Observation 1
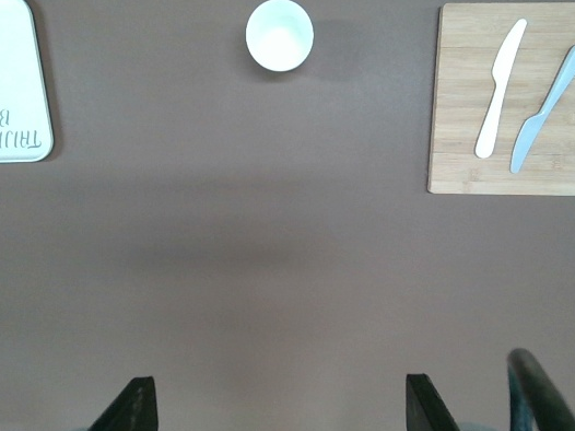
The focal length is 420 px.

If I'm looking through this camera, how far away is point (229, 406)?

26.7 inches

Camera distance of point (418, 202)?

23.1 inches

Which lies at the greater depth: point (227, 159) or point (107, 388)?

point (107, 388)

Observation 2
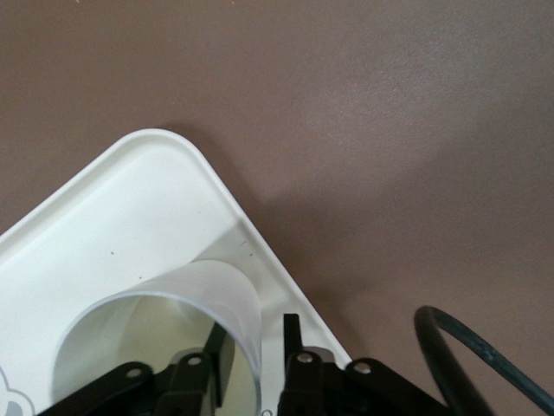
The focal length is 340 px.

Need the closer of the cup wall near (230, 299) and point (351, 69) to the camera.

the cup wall near (230, 299)

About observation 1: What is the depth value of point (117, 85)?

23.2 inches

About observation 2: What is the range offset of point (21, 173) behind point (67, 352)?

3.1 inches

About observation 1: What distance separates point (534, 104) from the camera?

21.1 inches

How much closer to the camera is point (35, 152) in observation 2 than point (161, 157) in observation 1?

16.0 inches

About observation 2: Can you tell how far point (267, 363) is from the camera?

7.8 inches

